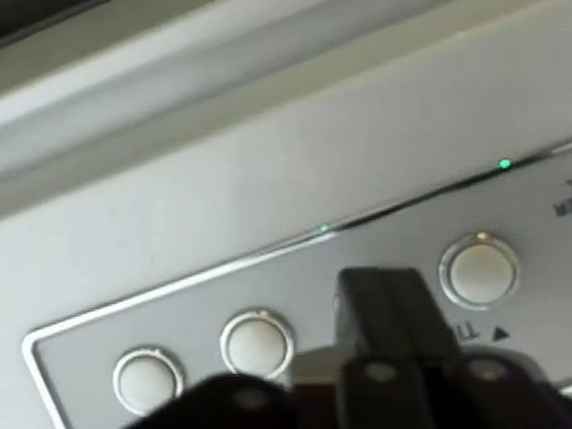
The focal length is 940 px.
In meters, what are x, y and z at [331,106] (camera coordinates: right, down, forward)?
(0.009, -0.022, 0.189)

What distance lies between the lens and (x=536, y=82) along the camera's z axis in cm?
18.5

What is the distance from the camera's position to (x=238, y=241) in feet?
0.650

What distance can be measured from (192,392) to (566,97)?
102 millimetres

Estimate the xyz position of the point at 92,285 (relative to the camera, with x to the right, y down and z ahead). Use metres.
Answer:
(-0.043, 0.016, 0.203)

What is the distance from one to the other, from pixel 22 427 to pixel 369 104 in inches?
4.26

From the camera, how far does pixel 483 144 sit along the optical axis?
0.619 ft

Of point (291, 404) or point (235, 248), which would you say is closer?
point (291, 404)

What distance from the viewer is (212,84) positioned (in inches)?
7.87

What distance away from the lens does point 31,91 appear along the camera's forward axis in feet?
0.647

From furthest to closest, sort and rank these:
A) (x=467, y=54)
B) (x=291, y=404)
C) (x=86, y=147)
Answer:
(x=86, y=147), (x=467, y=54), (x=291, y=404)

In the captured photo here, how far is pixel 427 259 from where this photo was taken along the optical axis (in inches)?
7.70

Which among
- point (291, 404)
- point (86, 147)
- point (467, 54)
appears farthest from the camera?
point (86, 147)

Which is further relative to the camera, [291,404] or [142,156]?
[142,156]

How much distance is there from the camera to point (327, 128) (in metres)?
0.190

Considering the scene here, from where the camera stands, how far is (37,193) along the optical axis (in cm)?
20.2

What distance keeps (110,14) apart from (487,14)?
83 mm

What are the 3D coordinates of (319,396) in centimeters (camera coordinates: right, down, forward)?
(0.5, 2.6, 13.2)

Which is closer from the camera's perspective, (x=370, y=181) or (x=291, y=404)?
(x=291, y=404)

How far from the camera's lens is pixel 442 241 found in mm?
194

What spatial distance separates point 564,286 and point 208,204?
7.4 centimetres

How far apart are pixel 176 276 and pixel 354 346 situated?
0.063 meters

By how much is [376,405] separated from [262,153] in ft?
0.270
